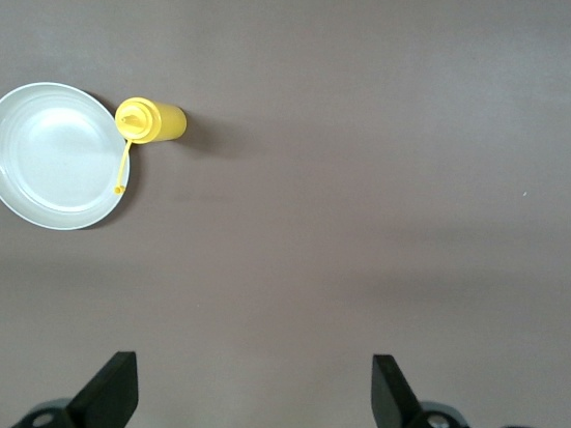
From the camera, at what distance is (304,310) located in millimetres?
611

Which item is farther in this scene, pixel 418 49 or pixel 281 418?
pixel 281 418

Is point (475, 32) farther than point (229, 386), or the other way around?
point (229, 386)

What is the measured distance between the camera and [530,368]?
63.5 centimetres

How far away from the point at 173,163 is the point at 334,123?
0.756 feet

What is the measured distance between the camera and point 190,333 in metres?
0.62

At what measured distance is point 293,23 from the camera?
526 millimetres

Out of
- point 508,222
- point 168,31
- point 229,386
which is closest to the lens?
point 168,31

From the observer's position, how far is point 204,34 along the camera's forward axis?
528mm

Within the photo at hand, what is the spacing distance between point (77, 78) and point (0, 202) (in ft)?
0.71

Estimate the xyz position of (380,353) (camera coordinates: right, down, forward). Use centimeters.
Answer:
(15.0, 22.0, 62.7)

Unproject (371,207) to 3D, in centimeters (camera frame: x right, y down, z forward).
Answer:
(12.4, -0.9, 57.9)

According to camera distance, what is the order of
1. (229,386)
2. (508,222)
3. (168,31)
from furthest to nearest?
(229,386), (508,222), (168,31)

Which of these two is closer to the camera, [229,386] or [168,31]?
[168,31]

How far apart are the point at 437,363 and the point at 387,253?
0.20 m

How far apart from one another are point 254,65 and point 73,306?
0.45m

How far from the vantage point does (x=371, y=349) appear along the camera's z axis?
2.054 feet

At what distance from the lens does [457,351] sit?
628 millimetres

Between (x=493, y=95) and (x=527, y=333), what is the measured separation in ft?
1.21

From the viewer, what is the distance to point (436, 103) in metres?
0.55

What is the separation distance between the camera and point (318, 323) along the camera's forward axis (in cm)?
61.6

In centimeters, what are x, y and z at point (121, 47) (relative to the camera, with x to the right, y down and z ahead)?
(-21.8, -22.2, 53.1)

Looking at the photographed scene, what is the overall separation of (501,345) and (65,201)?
69.4 cm
